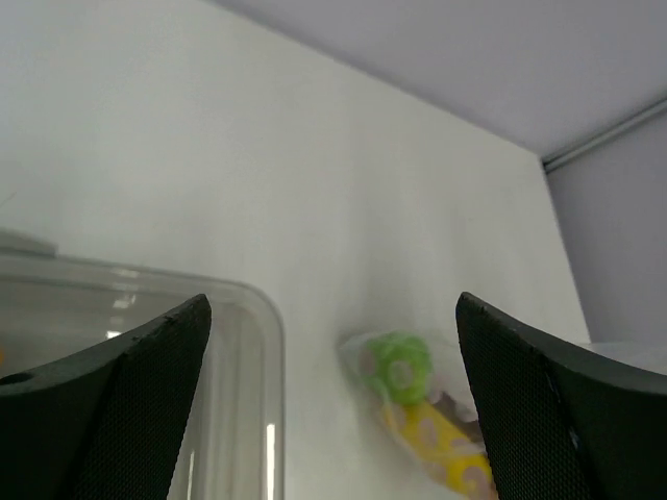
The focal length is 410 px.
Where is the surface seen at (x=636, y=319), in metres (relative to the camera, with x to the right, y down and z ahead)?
(0.565, 0.136, 0.750)

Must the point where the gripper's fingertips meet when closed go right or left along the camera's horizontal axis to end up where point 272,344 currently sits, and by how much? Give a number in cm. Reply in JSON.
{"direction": "left", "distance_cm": 5.0}

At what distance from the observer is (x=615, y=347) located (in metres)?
0.771

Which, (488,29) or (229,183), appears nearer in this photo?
(229,183)

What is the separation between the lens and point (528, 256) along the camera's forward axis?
2.433 feet

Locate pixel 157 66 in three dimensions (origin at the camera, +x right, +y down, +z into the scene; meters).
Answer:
(-0.202, -0.206, 0.460)

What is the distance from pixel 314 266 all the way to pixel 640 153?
722mm

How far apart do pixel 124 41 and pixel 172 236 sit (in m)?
0.235

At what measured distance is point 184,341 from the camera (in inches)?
4.89

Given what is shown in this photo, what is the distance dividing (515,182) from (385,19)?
1.383 ft

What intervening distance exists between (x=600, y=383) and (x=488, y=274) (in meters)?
0.623

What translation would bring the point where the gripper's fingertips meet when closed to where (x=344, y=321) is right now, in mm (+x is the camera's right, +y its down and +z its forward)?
(13, 68, 324)

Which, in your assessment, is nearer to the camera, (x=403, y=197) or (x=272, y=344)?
(x=272, y=344)

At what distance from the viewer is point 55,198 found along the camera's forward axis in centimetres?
35.6

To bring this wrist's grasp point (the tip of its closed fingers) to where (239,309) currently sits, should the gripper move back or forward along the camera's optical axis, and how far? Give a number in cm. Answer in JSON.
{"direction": "forward", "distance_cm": 18.5}

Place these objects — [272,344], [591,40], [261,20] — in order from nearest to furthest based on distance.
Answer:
[272,344], [261,20], [591,40]

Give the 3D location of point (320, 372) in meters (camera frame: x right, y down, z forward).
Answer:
(-0.016, 0.134, 0.433)

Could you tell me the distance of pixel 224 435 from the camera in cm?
35.9

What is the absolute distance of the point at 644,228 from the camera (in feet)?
2.492

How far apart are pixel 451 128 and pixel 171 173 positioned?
20.66 inches

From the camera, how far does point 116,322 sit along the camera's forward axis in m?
0.346

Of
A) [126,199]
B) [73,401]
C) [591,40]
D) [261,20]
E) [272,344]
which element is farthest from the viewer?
[591,40]

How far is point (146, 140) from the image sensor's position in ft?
1.379

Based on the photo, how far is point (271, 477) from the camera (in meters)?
0.324

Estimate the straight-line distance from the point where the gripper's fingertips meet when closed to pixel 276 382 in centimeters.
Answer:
21.1

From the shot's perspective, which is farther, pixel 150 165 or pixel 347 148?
pixel 347 148

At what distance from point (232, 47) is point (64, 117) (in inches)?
9.30
